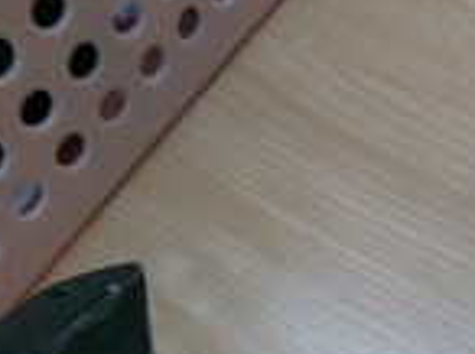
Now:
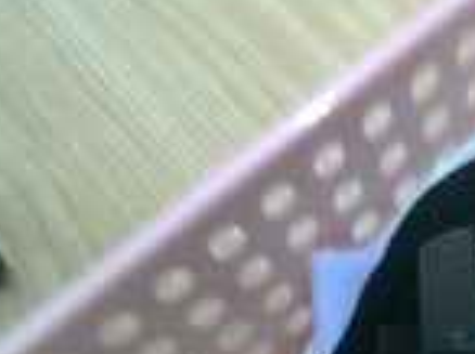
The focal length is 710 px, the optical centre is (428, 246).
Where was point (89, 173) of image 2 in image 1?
out of view
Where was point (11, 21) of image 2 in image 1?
out of view
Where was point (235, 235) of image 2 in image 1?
out of view
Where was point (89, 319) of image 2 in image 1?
out of view
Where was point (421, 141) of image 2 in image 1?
out of view
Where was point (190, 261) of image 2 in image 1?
out of view
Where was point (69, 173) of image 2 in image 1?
out of view
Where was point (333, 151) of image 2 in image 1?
out of view
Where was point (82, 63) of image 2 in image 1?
out of view
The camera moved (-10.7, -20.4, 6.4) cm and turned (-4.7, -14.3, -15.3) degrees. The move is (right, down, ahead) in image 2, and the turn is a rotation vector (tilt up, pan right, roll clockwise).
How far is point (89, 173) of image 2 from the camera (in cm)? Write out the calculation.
In image 1: out of view, so can't triangulate
Depth ≈ 26.9 cm
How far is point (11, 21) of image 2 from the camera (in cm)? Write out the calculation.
In image 1: out of view, so can't triangulate
Depth ≈ 31.7 cm
